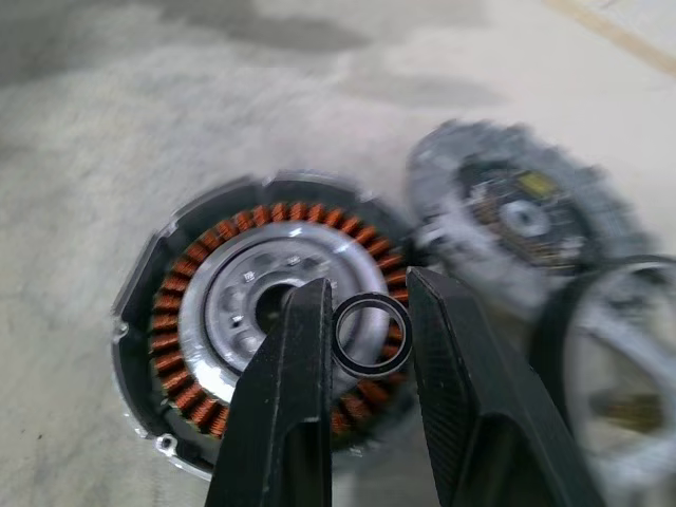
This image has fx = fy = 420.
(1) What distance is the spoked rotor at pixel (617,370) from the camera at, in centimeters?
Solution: Maybe 11.8 centimeters.
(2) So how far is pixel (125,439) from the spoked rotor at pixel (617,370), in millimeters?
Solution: roughly 142 millimeters
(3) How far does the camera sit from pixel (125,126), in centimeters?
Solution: 18.9 centimeters, roughly.
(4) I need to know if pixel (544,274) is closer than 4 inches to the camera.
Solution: No.
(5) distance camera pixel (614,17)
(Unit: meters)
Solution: Pixel (614,17) sits about 0.230 meters away.
